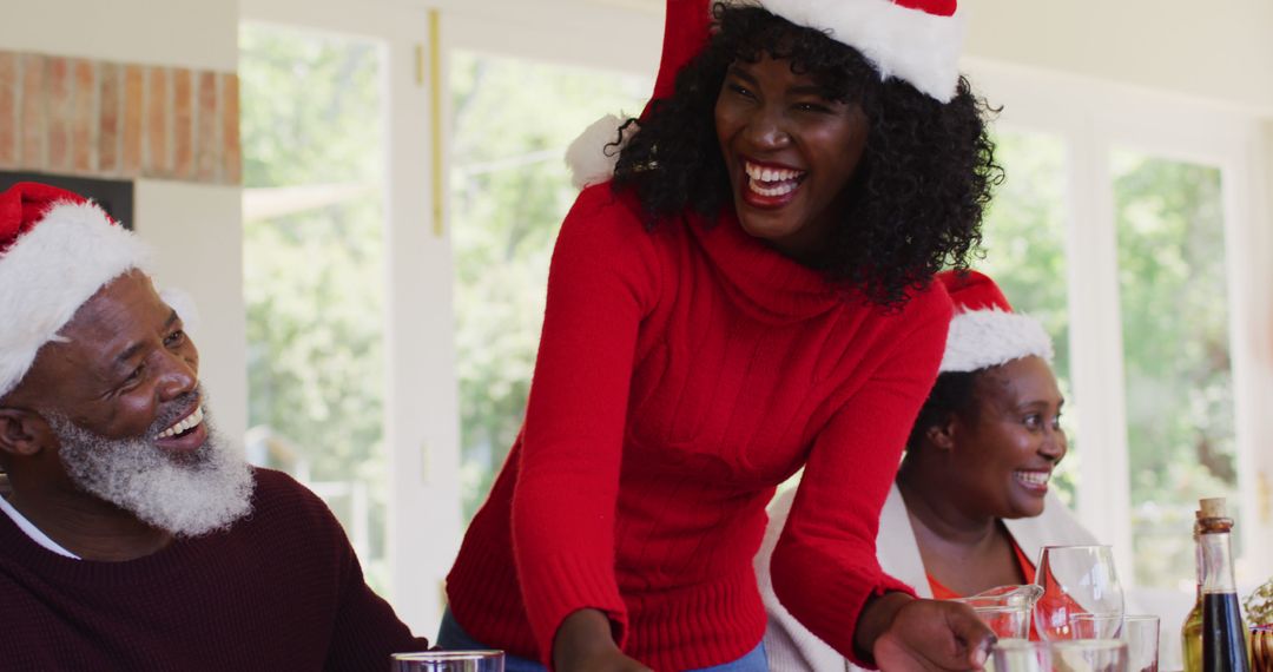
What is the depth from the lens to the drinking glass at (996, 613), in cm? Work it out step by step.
Edges: (957, 600), (1041, 594)
Physical span across the view ≈ 7.7 cm
Span in the image = √((1041 - 957)² + (600 - 594)²) = 84 px
Focal length ≈ 1460 px
Distance = focal length · physical span / span in the image = 1460 · 7.7 / 84 = 133.8 cm
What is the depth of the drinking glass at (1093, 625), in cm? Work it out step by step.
Edges: (1069, 626), (1122, 626)
Physical span across the view ≈ 5.0 cm
Span in the image = 1122 - 1069 = 53 px
Distance = focal length · physical span / span in the image = 1460 · 5.0 / 53 = 137.7 cm
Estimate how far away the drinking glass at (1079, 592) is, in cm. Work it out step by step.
Edges: (1080, 545), (1080, 639)
Physical span across the view ≈ 9.6 cm
Span in the image = 639 - 545 = 94 px
Distance = focal length · physical span / span in the image = 1460 · 9.6 / 94 = 149.1 cm
